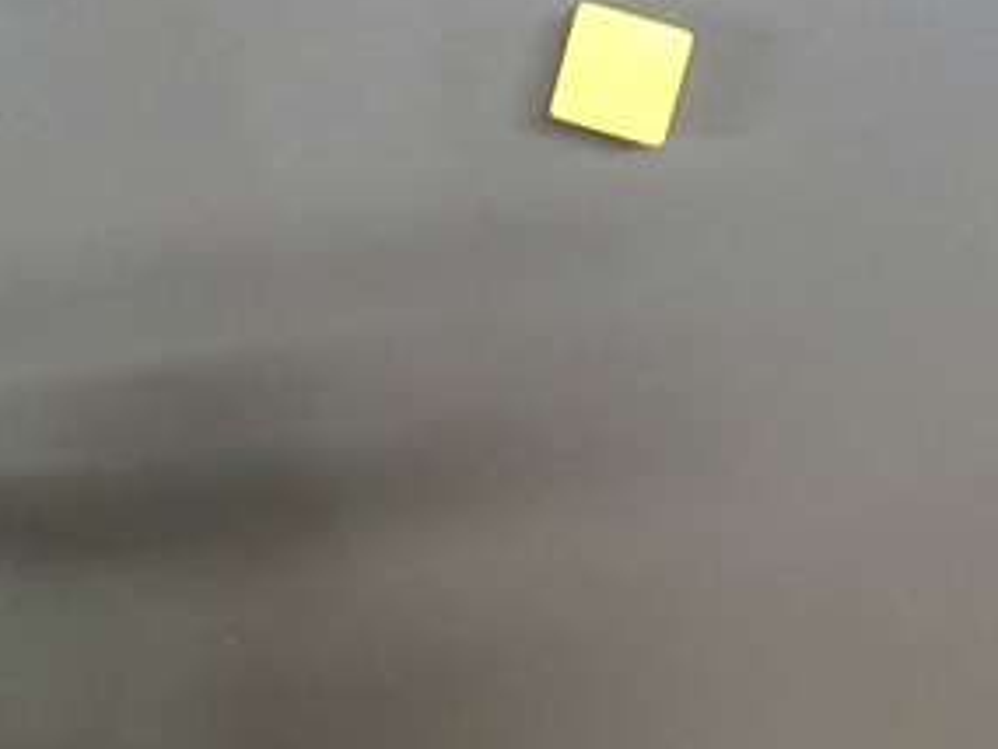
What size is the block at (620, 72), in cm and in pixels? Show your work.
Physical size ≈ 5.5 cm
Edge pixels: (602, 136), (638, 12)
Size in pixels = √((638 − 602)² + (136 − 12)²) = 129 px
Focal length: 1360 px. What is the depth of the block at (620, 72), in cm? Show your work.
Distance = focal length × physical size ÷ size in pixels = 1360 × 5.5 ÷ 129 = 58.0 cm
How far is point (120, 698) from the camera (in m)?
0.685
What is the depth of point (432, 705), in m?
0.690
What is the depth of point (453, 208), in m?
0.632
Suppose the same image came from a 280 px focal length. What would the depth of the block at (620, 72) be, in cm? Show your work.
Distance = focal length × physical size ÷ size in pixels = 280 × 5.5 ÷ 129 = 11.9 cm
